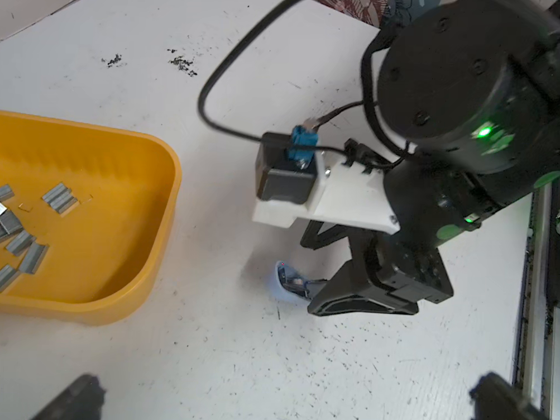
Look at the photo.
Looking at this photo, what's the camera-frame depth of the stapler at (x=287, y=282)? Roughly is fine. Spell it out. Thirty-three centimetres
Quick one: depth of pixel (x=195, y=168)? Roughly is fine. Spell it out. Forty-three centimetres
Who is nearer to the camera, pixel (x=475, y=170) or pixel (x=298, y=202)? Pixel (x=475, y=170)
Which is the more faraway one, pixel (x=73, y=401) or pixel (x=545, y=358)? Pixel (x=545, y=358)
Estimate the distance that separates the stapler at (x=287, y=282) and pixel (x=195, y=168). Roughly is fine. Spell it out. Eighteen centimetres
